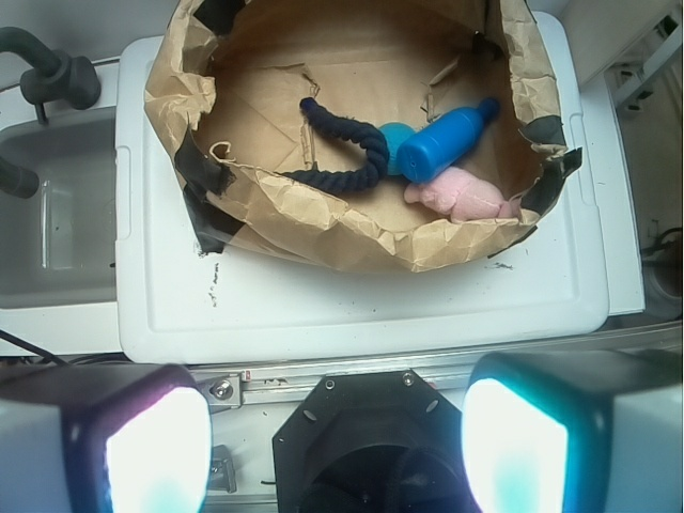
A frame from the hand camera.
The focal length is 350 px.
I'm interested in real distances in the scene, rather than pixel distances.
Between the spot at pixel (324, 118) and the spot at pixel (177, 247), how far is it? Reply in plain English.
Roughly 6.2 inches in a straight line.

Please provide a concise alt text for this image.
An overhead view from a gripper shows an open brown paper bag holding a dark rope, a blue bottle-shaped object, a teal round object and a pink plush toy.

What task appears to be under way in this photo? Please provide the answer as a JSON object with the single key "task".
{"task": "picking up or sorting objects in a paper bag"}

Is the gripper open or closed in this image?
The gripper is open, with its two fingers set well apart.

Which has the lower depth value, the spot at pixel (239, 122) or the paper basin located at (322, 219)? Reply in plain English.
Going with the paper basin located at (322, 219).

Distance between the spot at pixel (574, 207) and the paper basin located at (322, 219) please
Reply in plain English.
Close to 9.1 inches.

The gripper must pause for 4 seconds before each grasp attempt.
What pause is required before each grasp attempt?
4 seconds

